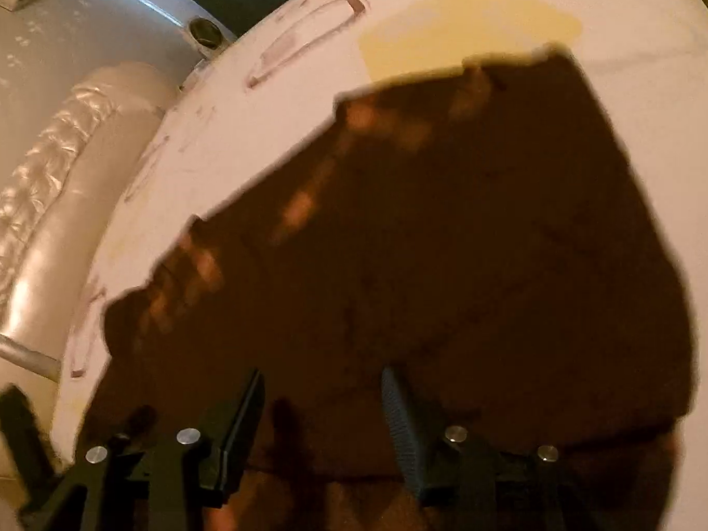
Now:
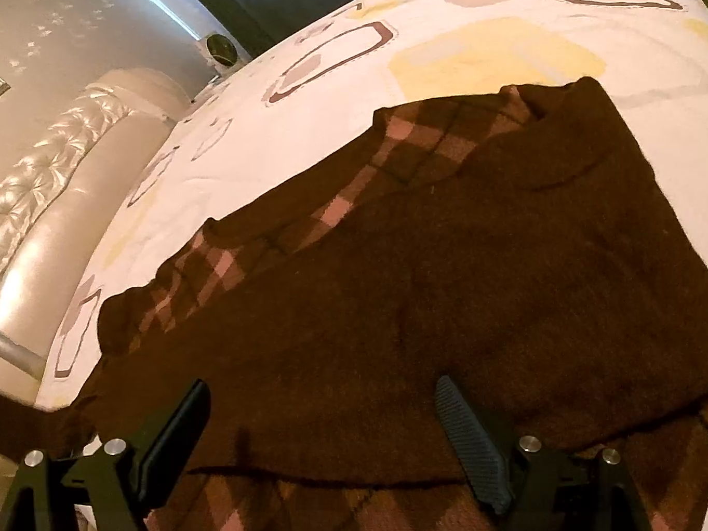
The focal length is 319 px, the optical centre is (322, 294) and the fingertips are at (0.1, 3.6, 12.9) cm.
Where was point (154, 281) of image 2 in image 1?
[148, 280]
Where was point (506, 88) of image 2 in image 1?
[468, 62]
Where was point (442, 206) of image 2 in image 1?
[395, 197]
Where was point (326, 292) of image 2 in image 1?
[287, 290]
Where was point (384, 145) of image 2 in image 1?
[343, 134]
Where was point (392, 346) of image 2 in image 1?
[341, 343]
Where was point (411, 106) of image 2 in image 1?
[371, 89]
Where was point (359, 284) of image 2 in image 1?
[314, 281]
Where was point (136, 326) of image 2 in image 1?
[136, 327]
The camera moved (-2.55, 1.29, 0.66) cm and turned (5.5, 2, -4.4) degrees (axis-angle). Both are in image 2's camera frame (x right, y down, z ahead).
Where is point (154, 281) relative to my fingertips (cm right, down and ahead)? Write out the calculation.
Match in image 1: (148, 280)
Lens distortion: too large to triangulate
Depth by eye ≈ 30.1 cm
Right of the camera ≈ -17.7 cm
Down from the camera ≈ -1.4 cm
From the fingertips = (right, down, depth) - fingertips = (-17.7, -1.4, 30.1) - (0.1, 3.6, 12.9) = (-17.8, -5.0, 17.2) cm
Between the fingers? no
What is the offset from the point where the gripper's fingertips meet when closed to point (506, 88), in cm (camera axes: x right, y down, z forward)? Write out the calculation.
Match in image 1: (468, 62)
Lens distortion: too large to triangulate
Depth by eye ≈ 14.3 cm
Right of the camera ≈ 11.4 cm
Down from the camera ≈ -12.8 cm
From the fingertips = (right, down, depth) - fingertips = (11.4, -12.8, 14.3) - (0.1, 3.6, 12.9) = (11.3, -16.4, 1.4) cm
Between the fingers? no
